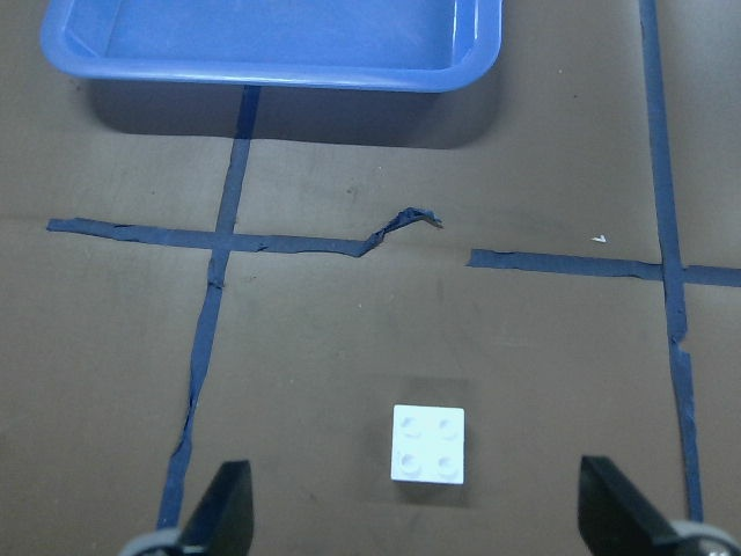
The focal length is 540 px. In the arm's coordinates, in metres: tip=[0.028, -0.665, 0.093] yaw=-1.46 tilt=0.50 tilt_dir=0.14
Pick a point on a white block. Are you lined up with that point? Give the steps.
White block: pixel (428, 439)
Spot straight below the gripper: (406, 480)
Offset right in the image ≈ 0.011 m
Offset up in the image ≈ 0.017 m
Image right, in the arm's axes = (cos(yaw), sin(yaw)) = (cos(-1.46), sin(-1.46)) = (0.111, -0.994)
Image up, in the arm's axes = (-sin(yaw), cos(yaw)) = (0.994, 0.111)
Move = offset right × image right + offset up × image up = 0.011 × (0.111, -0.994) + 0.017 × (0.994, 0.111) = (0.018, -0.009) m
Goal = tip + move = (0.028, -0.665) + (0.018, -0.009) = (0.046, -0.674) m
Distance to move = √(0.018² + (-0.009)²) = 0.02012 m
Lined up (within 0.02 m)? 0.02012 ≥ 0.02, so no
